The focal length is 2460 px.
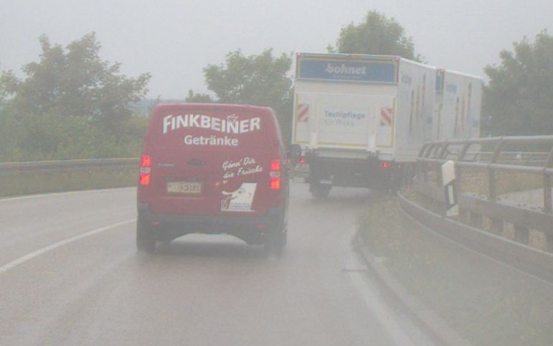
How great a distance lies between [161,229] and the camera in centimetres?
2974

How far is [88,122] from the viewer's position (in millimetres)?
73861

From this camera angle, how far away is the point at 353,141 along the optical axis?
5874 centimetres

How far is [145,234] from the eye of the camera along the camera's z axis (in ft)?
98.5

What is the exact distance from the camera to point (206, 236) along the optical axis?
98.2ft

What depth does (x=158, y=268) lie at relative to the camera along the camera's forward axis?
29.8 m

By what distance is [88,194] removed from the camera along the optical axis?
5781cm

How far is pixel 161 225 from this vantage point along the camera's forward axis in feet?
98.2

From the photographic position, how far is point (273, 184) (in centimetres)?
2988
